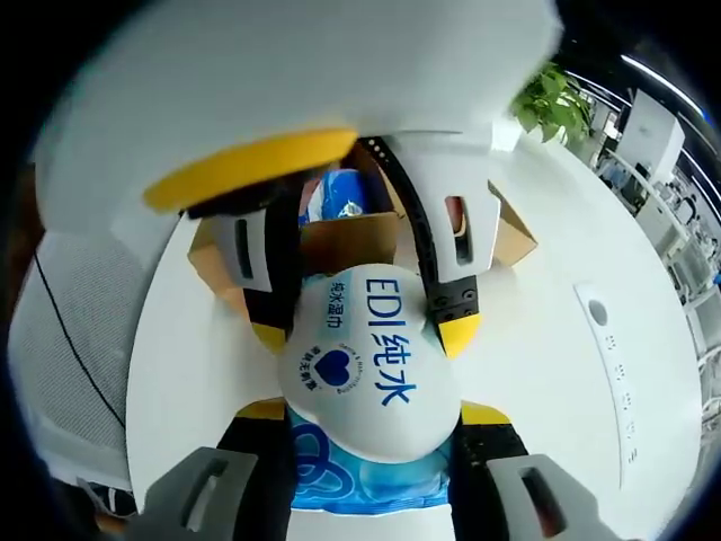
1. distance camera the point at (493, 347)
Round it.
7 inches
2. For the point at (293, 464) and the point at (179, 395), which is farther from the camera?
the point at (179, 395)
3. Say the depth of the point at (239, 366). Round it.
7 inches
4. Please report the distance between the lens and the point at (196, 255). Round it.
5 inches
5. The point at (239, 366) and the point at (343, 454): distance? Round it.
6 inches
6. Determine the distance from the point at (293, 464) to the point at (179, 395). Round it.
7 inches
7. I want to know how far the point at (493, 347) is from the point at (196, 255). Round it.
10 inches
